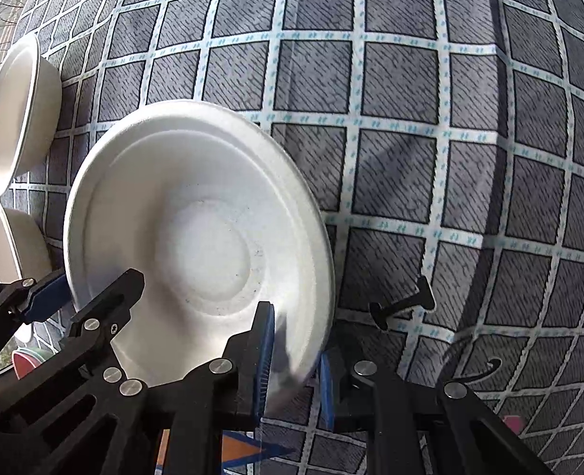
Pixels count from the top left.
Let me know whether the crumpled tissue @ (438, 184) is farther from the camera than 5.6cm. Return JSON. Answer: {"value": null}
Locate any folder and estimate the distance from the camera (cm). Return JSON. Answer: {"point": null, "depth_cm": null}
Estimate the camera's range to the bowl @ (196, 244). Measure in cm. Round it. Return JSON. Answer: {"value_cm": 14}
